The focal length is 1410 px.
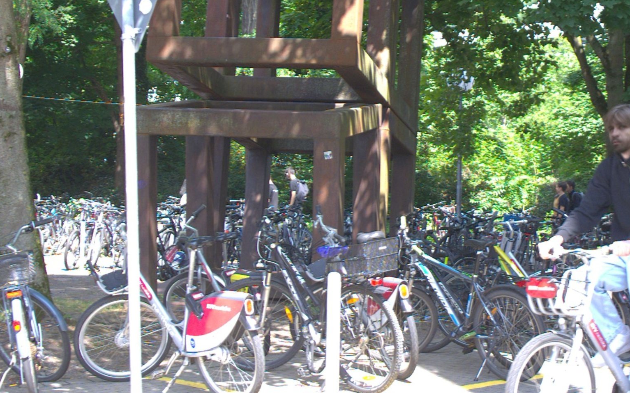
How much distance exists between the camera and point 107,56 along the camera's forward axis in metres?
43.9

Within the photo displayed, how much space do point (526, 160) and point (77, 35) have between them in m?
13.9

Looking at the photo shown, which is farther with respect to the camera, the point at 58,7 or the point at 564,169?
the point at 564,169

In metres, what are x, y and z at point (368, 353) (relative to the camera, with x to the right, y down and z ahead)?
(0.34, 1.01, 9.11)

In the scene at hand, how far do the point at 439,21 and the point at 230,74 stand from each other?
627cm

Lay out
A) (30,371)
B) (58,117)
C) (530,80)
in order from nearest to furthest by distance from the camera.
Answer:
(30,371)
(530,80)
(58,117)

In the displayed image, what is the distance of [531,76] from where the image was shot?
21.2m

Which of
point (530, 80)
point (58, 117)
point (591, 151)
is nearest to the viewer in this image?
point (530, 80)

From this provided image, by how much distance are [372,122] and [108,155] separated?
30.8 metres

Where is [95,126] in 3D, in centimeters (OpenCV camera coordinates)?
(-644, -204, 4130)

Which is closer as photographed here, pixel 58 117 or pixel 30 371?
pixel 30 371

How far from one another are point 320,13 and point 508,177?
18079 millimetres

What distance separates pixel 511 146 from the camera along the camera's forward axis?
3999cm

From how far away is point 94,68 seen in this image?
1629 inches

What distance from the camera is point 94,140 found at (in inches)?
1847

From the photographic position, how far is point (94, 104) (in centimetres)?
4450

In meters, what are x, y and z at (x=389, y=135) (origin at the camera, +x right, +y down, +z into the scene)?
(0.82, -0.67, 15.49)

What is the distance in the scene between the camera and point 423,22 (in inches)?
719

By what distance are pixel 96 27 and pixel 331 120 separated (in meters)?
28.6

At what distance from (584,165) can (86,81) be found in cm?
1472

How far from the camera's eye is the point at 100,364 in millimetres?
9379

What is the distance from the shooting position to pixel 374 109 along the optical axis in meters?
15.0

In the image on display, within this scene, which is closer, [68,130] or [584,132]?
[584,132]
